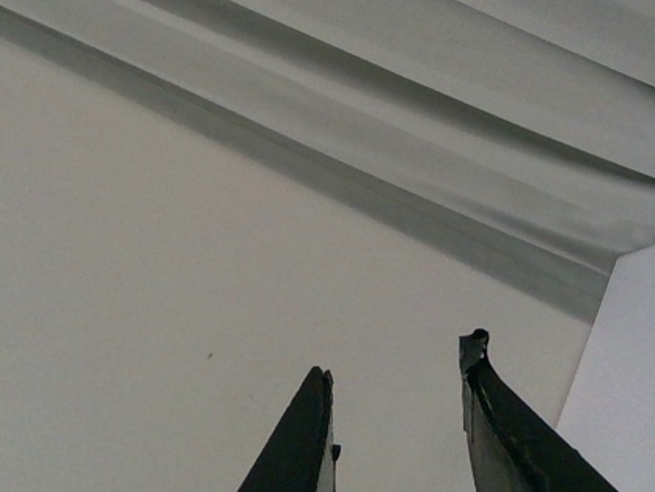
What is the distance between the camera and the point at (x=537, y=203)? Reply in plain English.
Roughly 68.6 cm.
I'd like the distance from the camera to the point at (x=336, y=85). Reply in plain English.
Roughly 56.7 cm from the viewpoint.
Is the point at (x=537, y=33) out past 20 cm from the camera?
yes
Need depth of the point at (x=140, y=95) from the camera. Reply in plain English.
That's 76.8 cm.
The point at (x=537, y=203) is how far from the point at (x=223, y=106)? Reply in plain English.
38.0 cm or so.
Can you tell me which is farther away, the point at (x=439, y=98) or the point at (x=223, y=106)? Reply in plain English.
I'd go with the point at (x=223, y=106).
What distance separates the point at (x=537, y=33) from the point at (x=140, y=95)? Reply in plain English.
Roughly 52.2 cm.
